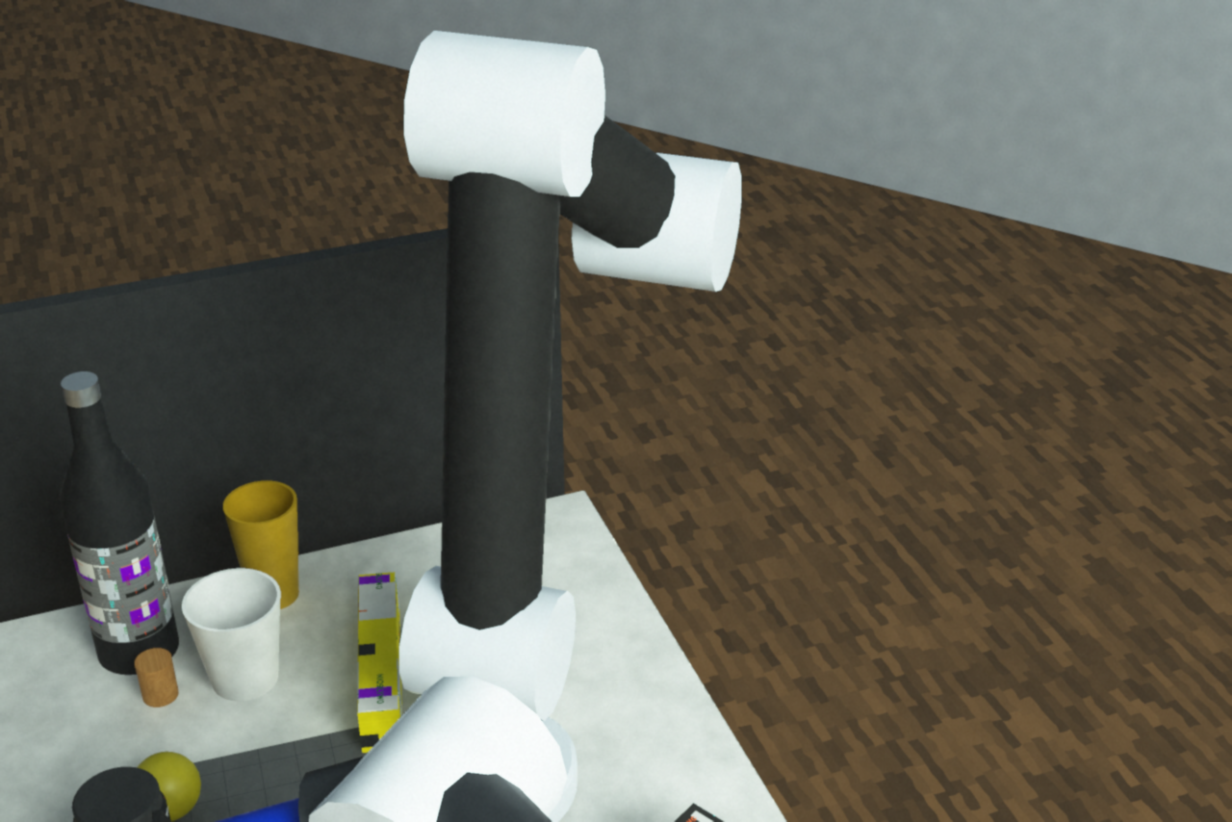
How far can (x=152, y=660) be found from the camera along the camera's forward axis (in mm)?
1447

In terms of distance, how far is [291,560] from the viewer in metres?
1.55

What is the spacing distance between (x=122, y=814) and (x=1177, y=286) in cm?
289.6

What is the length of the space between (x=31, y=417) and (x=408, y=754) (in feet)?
2.73

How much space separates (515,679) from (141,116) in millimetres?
3432

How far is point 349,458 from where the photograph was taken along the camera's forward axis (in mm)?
1721

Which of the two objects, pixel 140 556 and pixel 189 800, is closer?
pixel 189 800

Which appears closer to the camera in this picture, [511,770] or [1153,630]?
[511,770]

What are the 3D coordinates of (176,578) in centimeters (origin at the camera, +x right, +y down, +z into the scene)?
(-47.2, 18.0, 172.2)

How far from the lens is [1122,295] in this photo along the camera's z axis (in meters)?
3.49

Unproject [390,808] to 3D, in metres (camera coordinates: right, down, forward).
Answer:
(-0.120, 0.212, 0.855)

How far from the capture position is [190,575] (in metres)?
1.73

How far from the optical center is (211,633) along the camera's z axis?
1404 mm

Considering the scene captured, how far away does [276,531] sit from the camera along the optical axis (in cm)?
151.0

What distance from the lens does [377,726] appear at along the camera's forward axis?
4.563 feet

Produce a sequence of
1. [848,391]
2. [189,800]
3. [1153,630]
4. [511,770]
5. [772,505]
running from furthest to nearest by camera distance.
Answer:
[848,391]
[772,505]
[1153,630]
[189,800]
[511,770]

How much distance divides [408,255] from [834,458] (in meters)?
1.51
